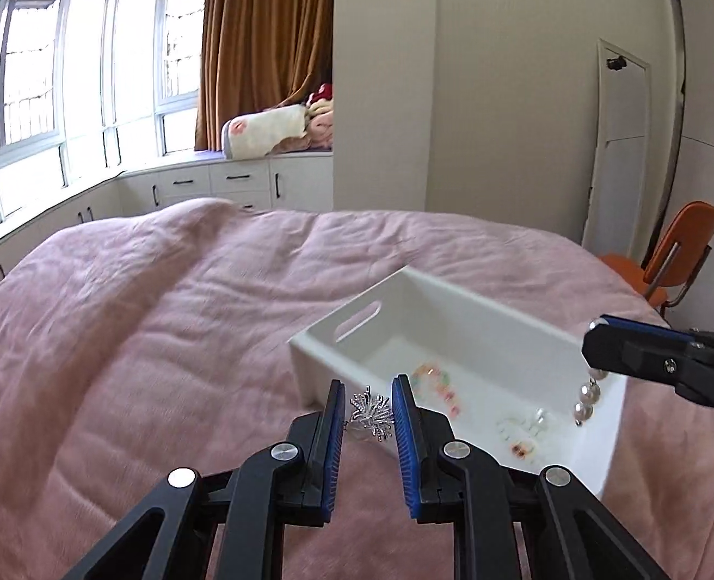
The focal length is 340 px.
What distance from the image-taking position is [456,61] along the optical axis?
105.6cm

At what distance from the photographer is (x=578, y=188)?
50.71 inches

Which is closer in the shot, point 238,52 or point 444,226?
point 444,226

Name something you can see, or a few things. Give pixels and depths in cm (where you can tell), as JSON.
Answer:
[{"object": "bed", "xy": [152, 342], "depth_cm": 38.1}, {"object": "spiky silver brooch", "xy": [373, 413]}]

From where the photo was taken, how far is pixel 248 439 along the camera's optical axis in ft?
0.963

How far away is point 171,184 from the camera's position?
65.42 inches

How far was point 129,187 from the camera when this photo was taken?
65.84 inches

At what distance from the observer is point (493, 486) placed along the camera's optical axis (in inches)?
2.40

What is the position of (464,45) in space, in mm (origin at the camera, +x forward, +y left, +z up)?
(1018, -419, 982)

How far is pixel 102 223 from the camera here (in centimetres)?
82.2

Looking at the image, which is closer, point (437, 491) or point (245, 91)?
point (437, 491)

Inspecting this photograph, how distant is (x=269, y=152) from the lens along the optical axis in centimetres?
154.4

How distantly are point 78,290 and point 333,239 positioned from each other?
22.28 inches

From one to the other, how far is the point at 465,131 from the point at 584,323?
1.036 metres

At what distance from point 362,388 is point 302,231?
0.560 m

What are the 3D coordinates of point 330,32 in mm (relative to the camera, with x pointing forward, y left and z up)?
(1549, 167, 1538)

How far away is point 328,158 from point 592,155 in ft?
4.246

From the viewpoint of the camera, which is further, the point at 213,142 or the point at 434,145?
the point at 213,142
